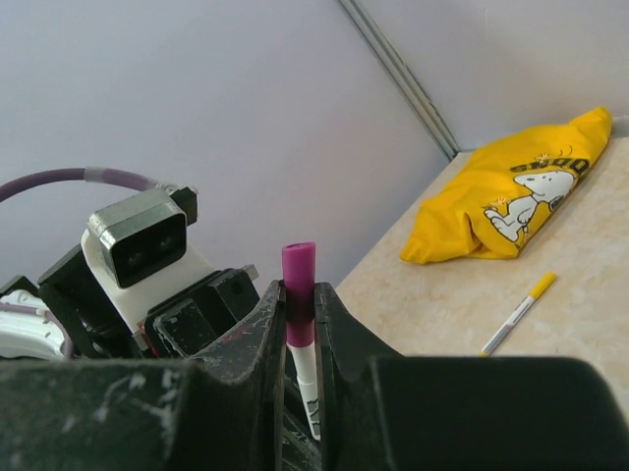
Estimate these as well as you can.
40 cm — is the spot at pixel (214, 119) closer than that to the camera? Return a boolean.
False

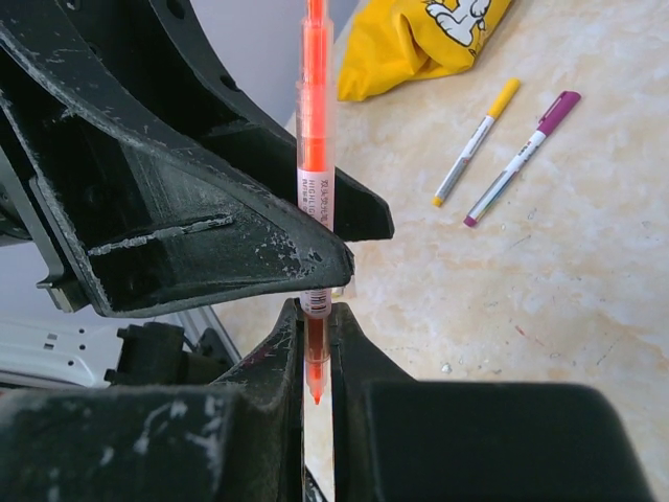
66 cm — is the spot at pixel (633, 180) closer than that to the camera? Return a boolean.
True

